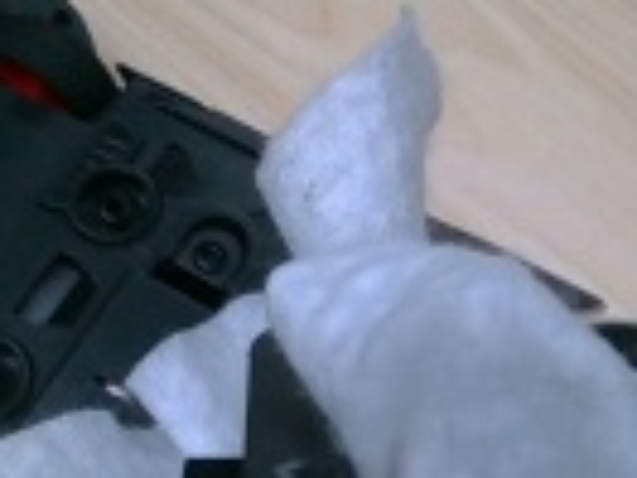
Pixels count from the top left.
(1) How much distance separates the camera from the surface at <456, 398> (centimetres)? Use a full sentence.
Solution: Measured from the camera, the surface at <456, 398> is 8 centimetres away.
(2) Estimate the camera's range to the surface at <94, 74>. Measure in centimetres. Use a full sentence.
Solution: In camera coordinates, the surface at <94, 74> has a depth of 15 centimetres.
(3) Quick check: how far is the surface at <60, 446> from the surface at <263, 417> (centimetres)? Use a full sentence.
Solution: Measured in 3D, the distance from the surface at <60, 446> to the surface at <263, 417> is 2 centimetres.
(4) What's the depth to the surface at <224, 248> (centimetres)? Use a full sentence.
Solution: The distance from the camera to the surface at <224, 248> is 12 centimetres.
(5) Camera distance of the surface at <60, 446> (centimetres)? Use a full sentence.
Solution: From the look of it, the surface at <60, 446> is 9 centimetres from the camera.
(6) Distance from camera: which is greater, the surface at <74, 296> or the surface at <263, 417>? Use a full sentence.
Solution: Checking the surface at <74, 296> against the surface at <263, 417>, the farther from the camera turns out to be the surface at <74, 296>.
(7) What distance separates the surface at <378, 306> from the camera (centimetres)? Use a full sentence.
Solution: Along the camera's viewing axis, the surface at <378, 306> is 8 centimetres out.
